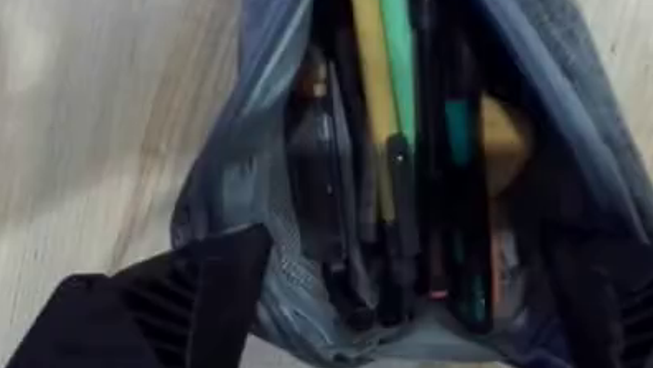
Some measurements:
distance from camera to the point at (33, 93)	26 cm
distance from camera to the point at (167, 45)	25 cm
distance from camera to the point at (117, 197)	26 cm
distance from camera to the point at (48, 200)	26 cm
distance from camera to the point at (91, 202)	26 cm
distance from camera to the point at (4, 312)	27 cm
